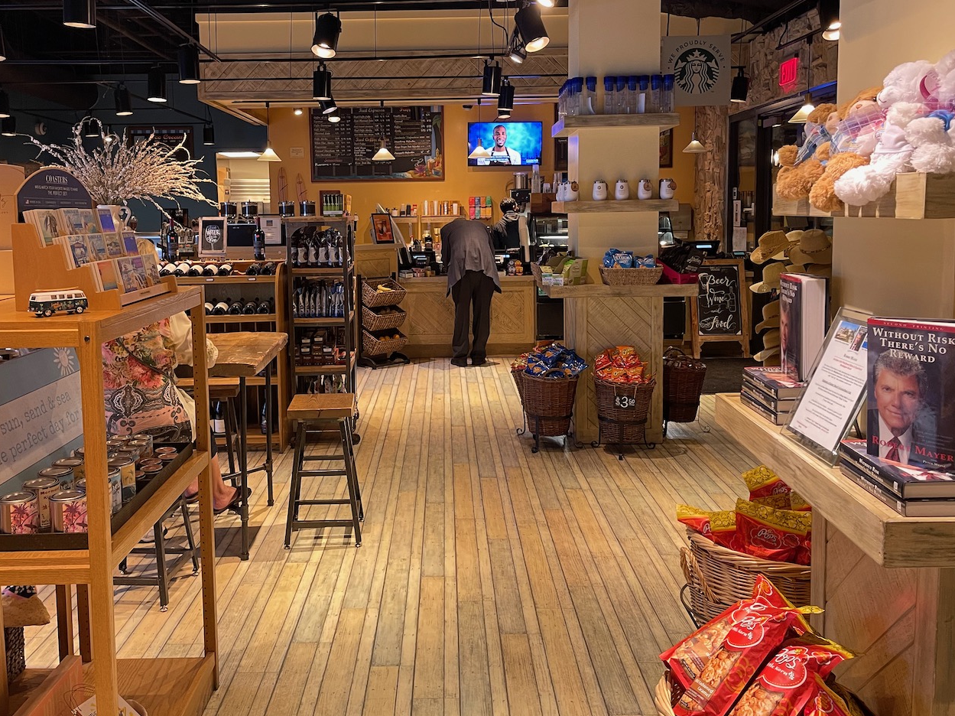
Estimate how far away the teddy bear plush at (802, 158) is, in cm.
181.5
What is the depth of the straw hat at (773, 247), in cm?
216.2
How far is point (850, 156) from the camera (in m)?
1.568
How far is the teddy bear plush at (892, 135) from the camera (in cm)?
141.9
